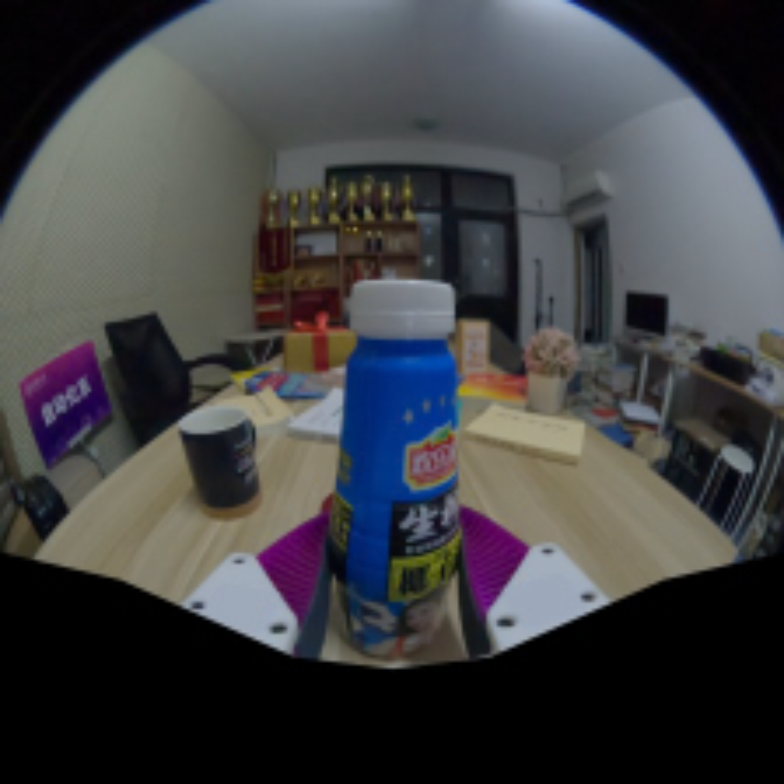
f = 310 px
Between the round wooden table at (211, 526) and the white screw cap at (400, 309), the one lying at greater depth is the round wooden table.
